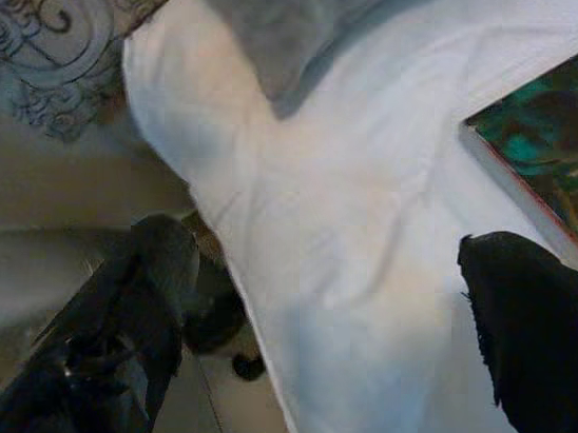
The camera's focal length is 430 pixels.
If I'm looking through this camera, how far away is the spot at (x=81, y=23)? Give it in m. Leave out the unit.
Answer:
0.295
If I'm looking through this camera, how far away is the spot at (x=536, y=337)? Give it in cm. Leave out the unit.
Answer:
7.4
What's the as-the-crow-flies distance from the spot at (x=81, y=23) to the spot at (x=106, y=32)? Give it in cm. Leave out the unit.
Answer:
1.6
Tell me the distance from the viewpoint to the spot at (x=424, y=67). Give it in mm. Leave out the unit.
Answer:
192
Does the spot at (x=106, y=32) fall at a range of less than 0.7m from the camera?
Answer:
Yep
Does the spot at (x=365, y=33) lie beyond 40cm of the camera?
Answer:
Nope
